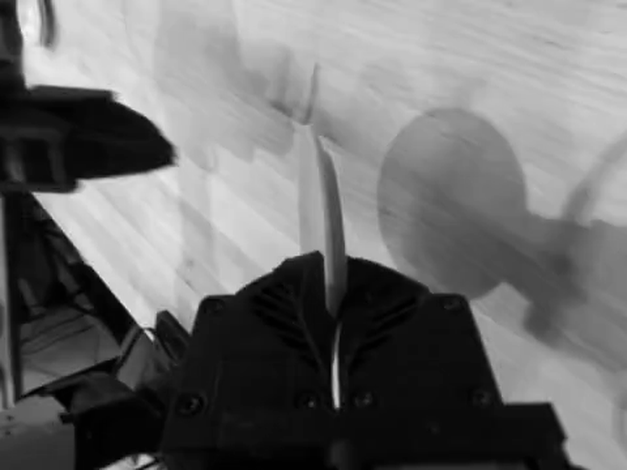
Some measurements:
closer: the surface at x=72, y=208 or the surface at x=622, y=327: the surface at x=622, y=327
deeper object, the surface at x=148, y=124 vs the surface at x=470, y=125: the surface at x=148, y=124
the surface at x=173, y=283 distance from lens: 55cm
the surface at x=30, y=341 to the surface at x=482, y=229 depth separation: 219cm
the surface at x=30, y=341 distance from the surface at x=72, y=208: 212cm
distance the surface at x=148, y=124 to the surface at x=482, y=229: 22cm
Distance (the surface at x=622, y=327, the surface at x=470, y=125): 13cm
